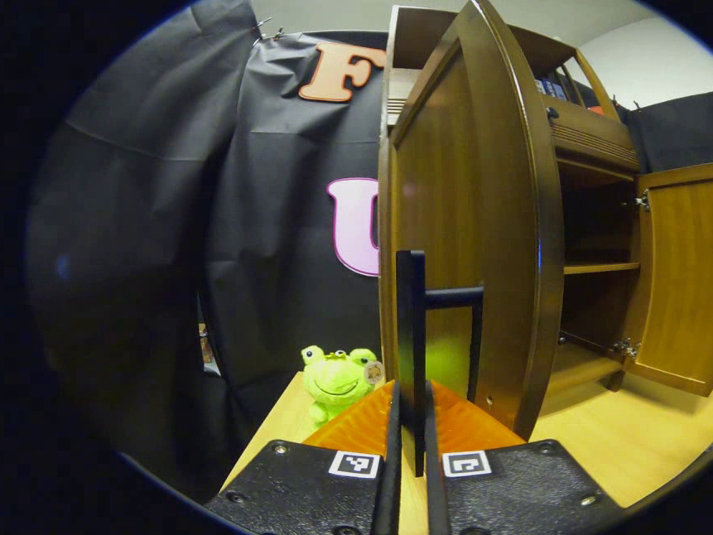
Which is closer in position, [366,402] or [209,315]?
[366,402]

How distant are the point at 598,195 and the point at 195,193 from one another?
0.928m

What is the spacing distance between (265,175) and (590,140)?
0.727 metres

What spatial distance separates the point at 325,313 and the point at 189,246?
404 millimetres

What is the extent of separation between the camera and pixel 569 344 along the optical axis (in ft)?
1.858

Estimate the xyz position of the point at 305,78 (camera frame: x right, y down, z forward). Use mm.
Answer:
(-209, -668, 627)

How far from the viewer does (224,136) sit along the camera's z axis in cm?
48.7

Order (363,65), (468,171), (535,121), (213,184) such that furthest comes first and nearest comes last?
(363,65) > (213,184) > (468,171) > (535,121)

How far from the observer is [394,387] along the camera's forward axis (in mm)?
129

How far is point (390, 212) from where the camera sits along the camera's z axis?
1.103ft

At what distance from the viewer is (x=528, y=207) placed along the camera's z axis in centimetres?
9.3

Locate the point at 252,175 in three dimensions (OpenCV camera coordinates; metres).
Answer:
(-0.267, -0.248, 0.586)

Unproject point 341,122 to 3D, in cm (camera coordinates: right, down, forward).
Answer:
(-6.7, -47.9, 67.8)

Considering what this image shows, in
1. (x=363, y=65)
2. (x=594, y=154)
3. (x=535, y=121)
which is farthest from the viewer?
(x=363, y=65)

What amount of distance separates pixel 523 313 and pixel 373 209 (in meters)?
0.630

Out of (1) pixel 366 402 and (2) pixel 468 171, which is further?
(2) pixel 468 171

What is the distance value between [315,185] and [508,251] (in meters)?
0.646

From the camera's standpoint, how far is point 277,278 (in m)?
0.657

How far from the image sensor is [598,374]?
366 millimetres

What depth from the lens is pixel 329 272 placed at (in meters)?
0.702

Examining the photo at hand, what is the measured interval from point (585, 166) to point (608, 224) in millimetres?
243

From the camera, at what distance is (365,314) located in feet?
2.351

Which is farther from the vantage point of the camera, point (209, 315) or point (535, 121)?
point (209, 315)
